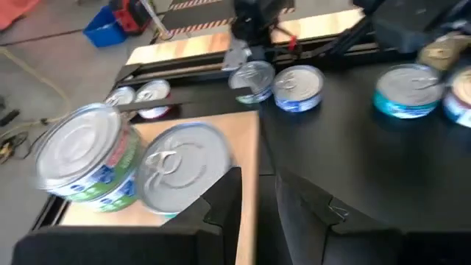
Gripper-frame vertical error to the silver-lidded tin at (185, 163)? 39 millimetres down.
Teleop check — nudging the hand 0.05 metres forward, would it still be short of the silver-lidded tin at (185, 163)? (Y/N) Y.
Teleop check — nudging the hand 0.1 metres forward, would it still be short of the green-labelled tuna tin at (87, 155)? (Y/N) N.
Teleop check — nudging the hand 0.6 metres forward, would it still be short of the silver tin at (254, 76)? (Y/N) N.
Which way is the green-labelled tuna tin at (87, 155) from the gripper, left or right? Left.
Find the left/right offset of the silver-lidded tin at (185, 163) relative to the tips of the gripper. 56 millimetres to the left.
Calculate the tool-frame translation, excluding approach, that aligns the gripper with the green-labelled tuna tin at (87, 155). 132 millimetres to the left; 26 millimetres down.
